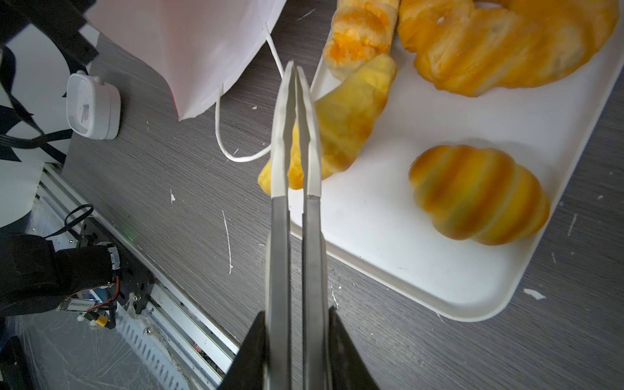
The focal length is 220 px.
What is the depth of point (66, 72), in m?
0.459
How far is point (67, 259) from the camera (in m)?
0.306
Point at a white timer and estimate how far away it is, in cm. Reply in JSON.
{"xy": [93, 105], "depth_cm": 34.5}
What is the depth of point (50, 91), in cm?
45.3
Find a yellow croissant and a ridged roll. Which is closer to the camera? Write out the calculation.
Yellow croissant: pixel (348, 124), depth ≈ 16.9 cm
Ridged roll: pixel (479, 192), depth ≈ 14.6 cm
Comparison: 14.6 < 16.9
Answer: ridged roll
